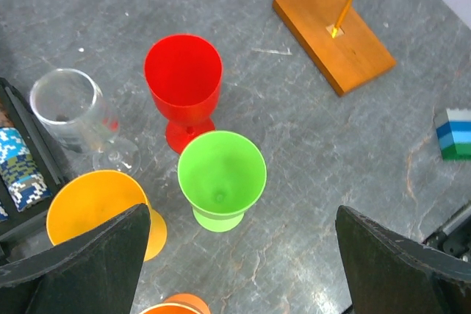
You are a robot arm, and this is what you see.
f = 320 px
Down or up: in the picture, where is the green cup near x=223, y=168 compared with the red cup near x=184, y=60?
down
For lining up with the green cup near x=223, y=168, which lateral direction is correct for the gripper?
left
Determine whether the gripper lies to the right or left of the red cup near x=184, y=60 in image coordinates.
right
